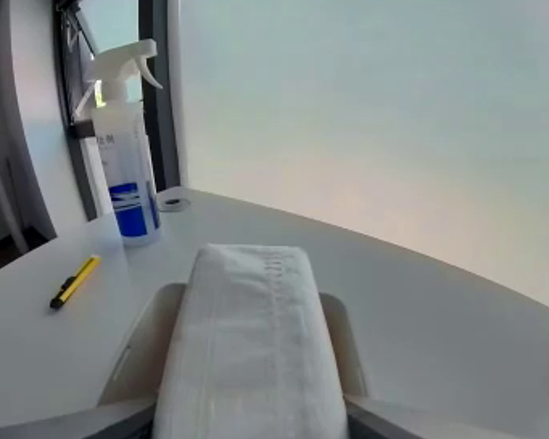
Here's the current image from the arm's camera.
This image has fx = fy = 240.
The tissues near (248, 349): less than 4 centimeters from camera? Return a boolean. false
